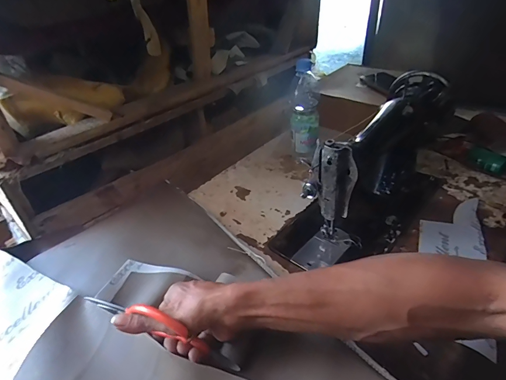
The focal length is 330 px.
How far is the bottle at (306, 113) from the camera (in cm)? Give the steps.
Opposite edges: (304, 58), (304, 157)
Physical size ≈ 22.5 cm
Size in pixels = 157 − 58 = 99 px
Depth = focal length × physical size ÷ size in pixels = 330 × 22.5 ÷ 99 = 75.0 cm
